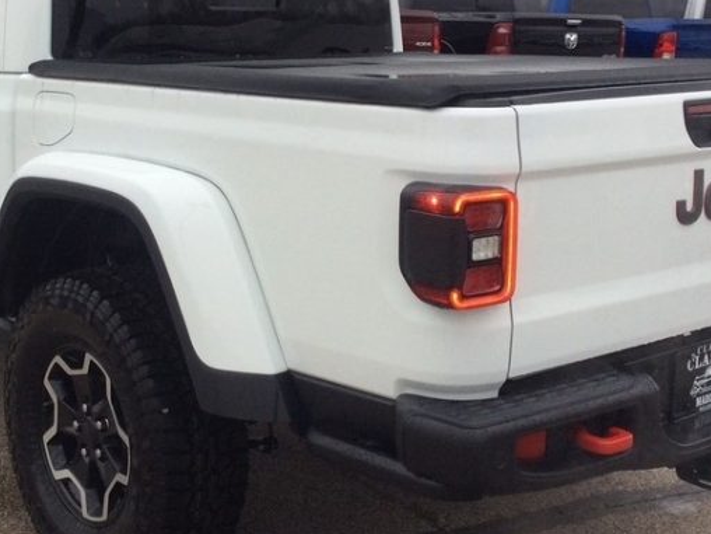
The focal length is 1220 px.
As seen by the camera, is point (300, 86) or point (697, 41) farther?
point (697, 41)

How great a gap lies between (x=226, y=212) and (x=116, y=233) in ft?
2.19

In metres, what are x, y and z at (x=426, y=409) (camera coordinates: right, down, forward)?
(0.15, 0.31, 2.67)

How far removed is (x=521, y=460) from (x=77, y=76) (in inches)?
64.9

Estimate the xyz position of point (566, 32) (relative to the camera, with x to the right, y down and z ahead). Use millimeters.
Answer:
(2098, -2336, 12210)

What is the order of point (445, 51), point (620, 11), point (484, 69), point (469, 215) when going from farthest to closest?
point (620, 11) → point (445, 51) → point (484, 69) → point (469, 215)

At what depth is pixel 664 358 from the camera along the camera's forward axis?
3.09m

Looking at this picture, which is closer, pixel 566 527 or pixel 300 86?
pixel 300 86

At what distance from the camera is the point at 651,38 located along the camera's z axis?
44.8 feet

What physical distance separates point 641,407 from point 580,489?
4.96ft

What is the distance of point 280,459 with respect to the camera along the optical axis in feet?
14.9

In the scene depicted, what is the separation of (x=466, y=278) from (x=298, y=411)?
0.60 m

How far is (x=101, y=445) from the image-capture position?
3346 mm

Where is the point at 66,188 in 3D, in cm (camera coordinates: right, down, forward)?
(-79, -21, 328)

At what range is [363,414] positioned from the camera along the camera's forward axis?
2802mm

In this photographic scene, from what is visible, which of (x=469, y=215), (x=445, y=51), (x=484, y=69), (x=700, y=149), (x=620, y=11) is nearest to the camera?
(x=469, y=215)

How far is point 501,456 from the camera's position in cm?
264

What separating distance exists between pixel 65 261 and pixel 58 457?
62cm

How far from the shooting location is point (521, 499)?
4261 mm

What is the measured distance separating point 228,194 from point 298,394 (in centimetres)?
52

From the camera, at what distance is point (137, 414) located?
3088 mm

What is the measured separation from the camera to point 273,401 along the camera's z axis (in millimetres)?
2909

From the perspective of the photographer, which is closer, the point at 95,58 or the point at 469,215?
the point at 469,215
